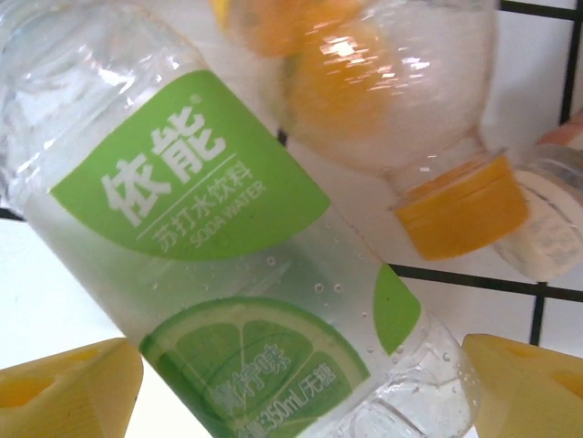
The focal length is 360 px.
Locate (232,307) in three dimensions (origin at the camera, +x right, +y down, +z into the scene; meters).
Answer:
(-0.011, 0.016, 0.070)

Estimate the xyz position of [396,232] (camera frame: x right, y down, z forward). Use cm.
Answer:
(3.8, 0.3, 12.8)

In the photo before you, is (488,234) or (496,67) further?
(496,67)

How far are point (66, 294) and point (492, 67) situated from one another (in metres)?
0.174

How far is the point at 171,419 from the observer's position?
12.8 cm

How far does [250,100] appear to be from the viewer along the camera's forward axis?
0.129m

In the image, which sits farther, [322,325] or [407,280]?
[407,280]

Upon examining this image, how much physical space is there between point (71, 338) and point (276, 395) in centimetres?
9.6

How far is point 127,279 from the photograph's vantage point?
0.072m

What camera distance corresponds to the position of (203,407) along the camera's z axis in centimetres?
7.2

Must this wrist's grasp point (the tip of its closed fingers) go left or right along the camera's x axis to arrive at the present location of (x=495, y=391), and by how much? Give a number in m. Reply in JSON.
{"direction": "right", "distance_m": 0.043}

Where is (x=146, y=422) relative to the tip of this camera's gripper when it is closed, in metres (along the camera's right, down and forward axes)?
(-0.054, 0.037, 0.035)

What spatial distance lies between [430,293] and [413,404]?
62 mm

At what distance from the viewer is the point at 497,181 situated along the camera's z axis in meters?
0.087

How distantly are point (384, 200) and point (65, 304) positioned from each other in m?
0.121

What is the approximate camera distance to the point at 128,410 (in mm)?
88

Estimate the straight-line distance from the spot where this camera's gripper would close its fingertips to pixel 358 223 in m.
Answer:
0.054

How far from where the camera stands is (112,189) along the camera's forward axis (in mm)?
72

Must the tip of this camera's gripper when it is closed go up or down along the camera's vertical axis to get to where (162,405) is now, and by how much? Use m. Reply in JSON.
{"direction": "down", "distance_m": 0.031}

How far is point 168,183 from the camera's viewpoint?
7.1 centimetres

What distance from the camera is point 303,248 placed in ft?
0.233

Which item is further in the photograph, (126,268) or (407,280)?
(407,280)

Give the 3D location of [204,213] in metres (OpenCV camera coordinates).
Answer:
(-0.017, -0.002, 0.071)

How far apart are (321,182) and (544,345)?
0.099 metres

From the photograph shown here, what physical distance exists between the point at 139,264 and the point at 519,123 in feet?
0.439
